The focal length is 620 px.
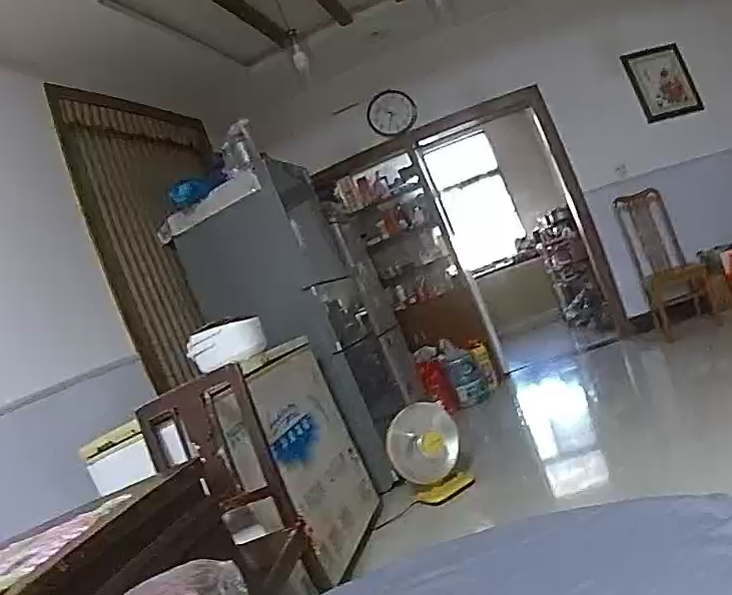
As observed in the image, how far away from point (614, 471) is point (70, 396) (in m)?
2.056

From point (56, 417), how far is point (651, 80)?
14.063 ft

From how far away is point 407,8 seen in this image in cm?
392.7

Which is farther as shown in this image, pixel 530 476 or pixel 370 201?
pixel 370 201

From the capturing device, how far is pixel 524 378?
4220 millimetres

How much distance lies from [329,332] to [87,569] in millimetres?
2277

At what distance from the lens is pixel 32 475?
174.4 cm

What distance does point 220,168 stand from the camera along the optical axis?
3331 millimetres

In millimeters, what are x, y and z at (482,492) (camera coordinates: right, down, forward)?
(490, 816, 2472)

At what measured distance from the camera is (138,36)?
2.887 m

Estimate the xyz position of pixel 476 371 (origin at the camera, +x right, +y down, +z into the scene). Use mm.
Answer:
(757, 501, 4177)

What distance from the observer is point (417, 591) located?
62.5 cm

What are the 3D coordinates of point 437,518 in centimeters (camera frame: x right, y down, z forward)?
(28.6, 89.5, 238.0)

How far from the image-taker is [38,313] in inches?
82.20

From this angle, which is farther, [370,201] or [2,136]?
[370,201]

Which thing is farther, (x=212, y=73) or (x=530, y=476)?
(x=212, y=73)

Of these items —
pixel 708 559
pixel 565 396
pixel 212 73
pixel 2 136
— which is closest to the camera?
pixel 708 559

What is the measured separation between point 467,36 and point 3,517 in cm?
424.2

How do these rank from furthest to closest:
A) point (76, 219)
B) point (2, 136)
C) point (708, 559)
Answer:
point (76, 219) → point (2, 136) → point (708, 559)

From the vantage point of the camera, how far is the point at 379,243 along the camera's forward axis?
4692 mm

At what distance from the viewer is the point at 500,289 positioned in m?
4.947

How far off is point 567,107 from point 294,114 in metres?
2.049

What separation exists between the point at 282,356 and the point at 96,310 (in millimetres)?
830
